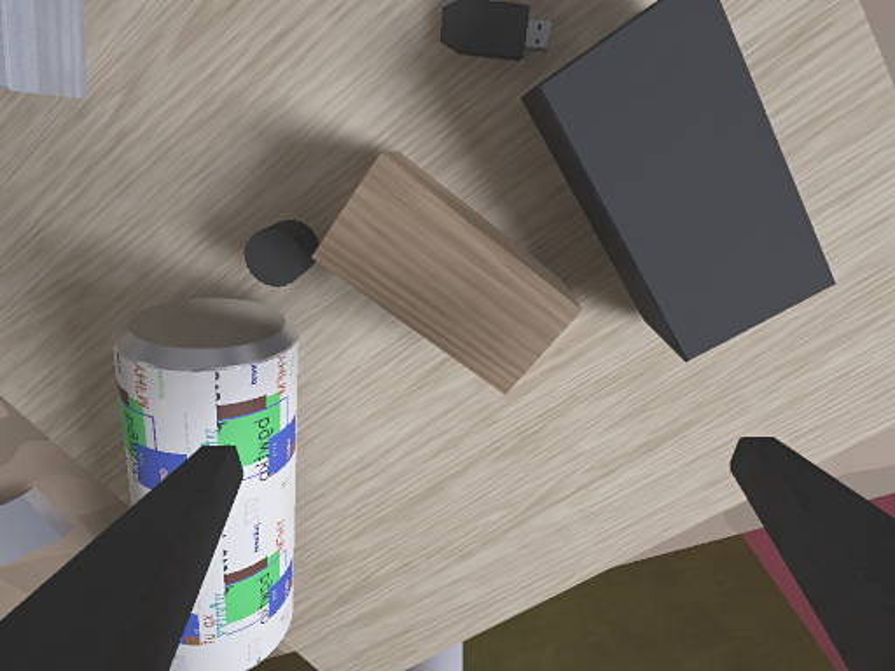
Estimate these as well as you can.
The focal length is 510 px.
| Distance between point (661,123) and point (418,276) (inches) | 2.9 |
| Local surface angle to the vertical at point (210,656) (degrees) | 75 |
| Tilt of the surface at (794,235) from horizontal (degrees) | 0 |
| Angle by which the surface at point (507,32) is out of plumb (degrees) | 90 |
